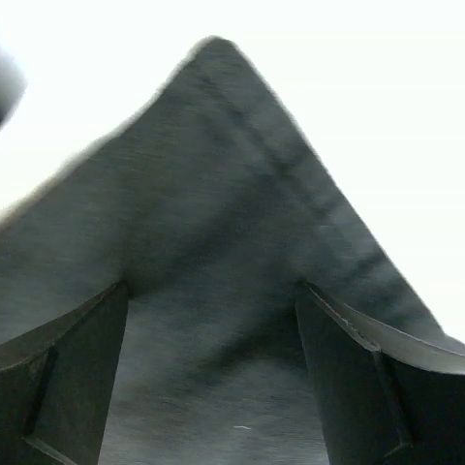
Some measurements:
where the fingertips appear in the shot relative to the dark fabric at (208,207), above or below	below
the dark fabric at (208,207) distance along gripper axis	2.1 cm
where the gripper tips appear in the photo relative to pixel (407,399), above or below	above
